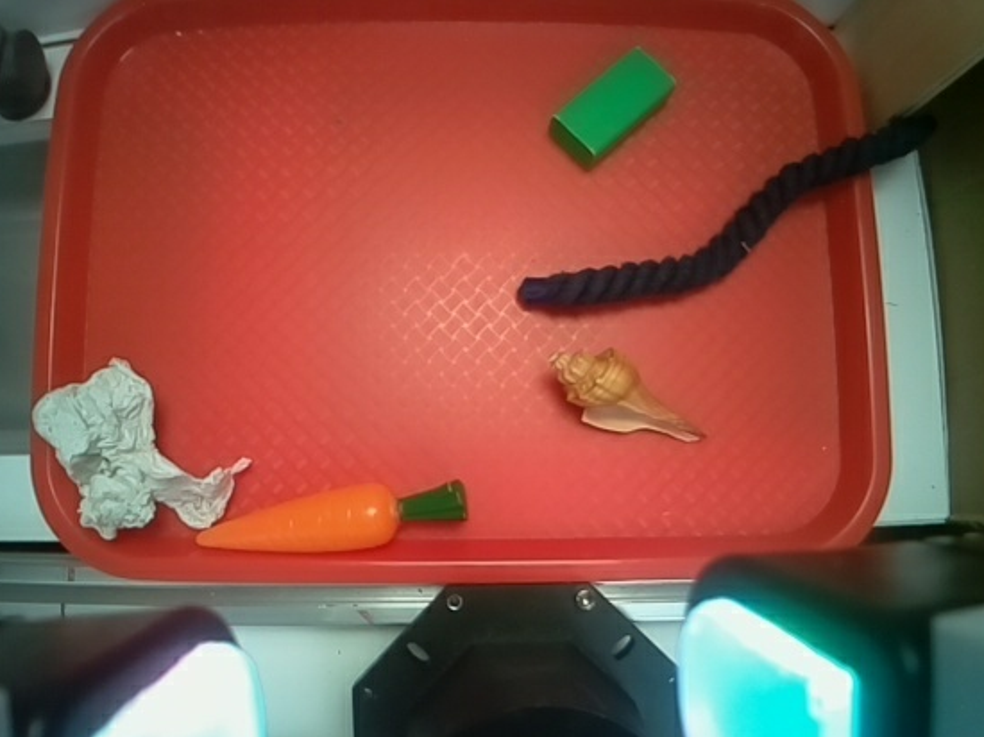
If you pull the tray seen at (83, 356) toward the centre of the photo, on which side of it are you, left or right?
(1) left
(2) right

(2)

If the tray seen at (83, 356) had to be moved to sit on the centre marker, should it go right or left?
(1) right
(2) left

(1)

